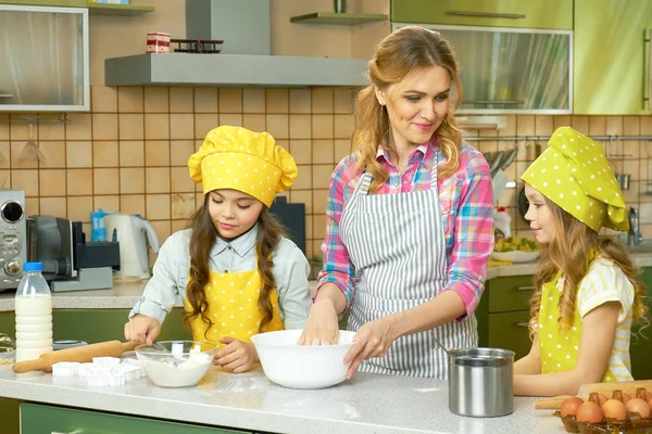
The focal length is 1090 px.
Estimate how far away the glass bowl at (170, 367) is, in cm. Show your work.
Opposite edges: (135, 355), (213, 355)
True size ≈ 15.6 cm
Apparent size = 213 − 135 = 78 px
Distance = focal length × true size ÷ apparent size = 1090 × 15.6 ÷ 78 = 218.0 cm
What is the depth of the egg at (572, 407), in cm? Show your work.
Opposite edges: (562, 402), (583, 402)
True size ≈ 3.5 cm
Apparent size = 583 − 562 = 21 px
Distance = focal length × true size ÷ apparent size = 1090 × 3.5 ÷ 21 = 181.7 cm
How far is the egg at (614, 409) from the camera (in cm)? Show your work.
Opposite edges: (602, 409), (627, 409)
True size ≈ 4.0 cm
Apparent size = 627 − 602 = 25 px
Distance = focal length × true size ÷ apparent size = 1090 × 4.0 ÷ 25 = 174.4 cm
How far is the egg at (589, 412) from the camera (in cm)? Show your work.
Opposite edges: (576, 414), (603, 414)
True size ≈ 4.4 cm
Apparent size = 603 − 576 = 27 px
Distance = focal length × true size ÷ apparent size = 1090 × 4.4 ÷ 27 = 177.6 cm
